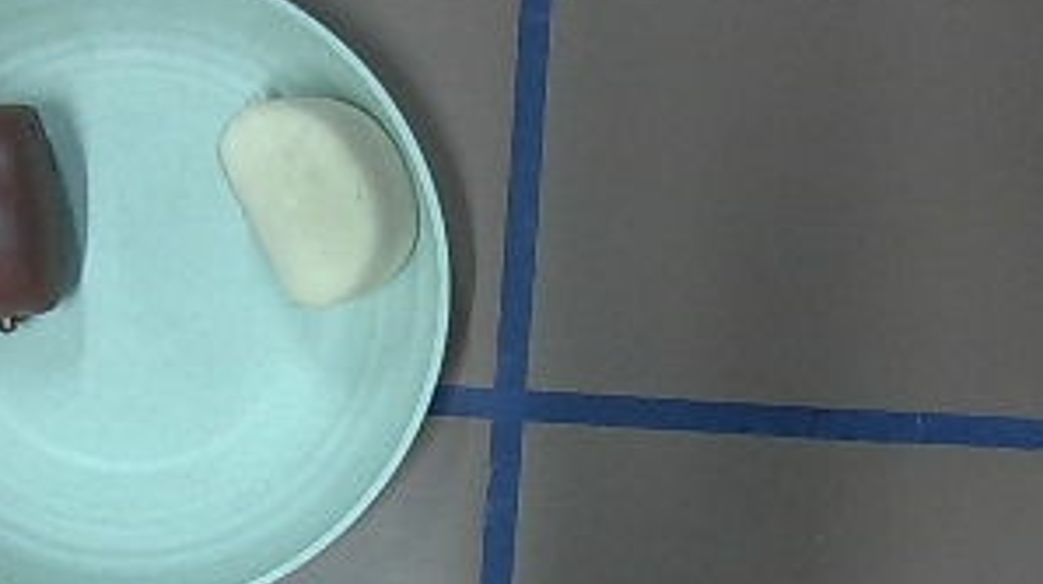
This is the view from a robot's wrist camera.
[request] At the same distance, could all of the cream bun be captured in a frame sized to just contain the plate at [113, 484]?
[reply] Yes.
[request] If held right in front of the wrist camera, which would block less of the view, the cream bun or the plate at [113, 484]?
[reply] The cream bun.
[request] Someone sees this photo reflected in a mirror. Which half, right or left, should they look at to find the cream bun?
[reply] Right.
